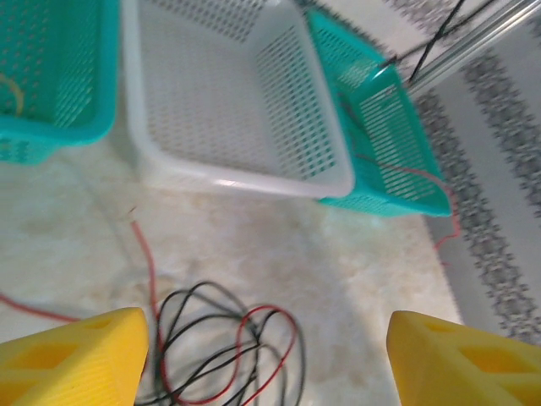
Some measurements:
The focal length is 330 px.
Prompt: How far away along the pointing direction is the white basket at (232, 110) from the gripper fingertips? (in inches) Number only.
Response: 16.3

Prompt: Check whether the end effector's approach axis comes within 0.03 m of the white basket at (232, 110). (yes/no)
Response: No

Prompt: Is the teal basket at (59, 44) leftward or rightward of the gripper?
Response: left

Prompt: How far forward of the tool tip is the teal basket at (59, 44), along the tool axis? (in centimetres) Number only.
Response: 31.5

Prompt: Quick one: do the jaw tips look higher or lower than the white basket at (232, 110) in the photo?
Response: Lower

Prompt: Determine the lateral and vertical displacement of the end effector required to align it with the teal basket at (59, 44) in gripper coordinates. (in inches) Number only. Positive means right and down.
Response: (-8.7, -2.9)

